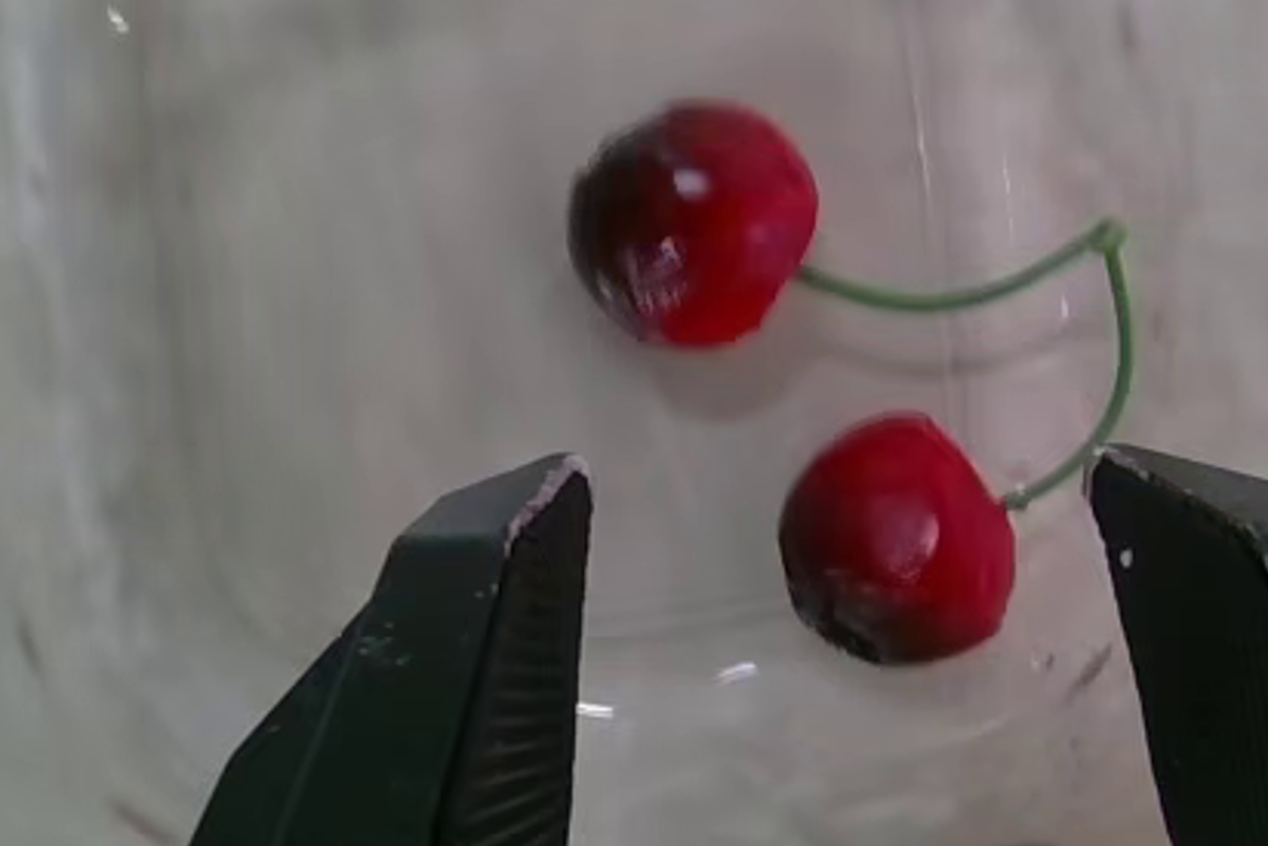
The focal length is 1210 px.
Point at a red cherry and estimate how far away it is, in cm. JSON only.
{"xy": [690, 235], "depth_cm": 14.9}
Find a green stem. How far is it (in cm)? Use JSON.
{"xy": [881, 296], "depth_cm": 17.1}
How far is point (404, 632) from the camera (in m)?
0.070
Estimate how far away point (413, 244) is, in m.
0.164
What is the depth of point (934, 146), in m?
0.172
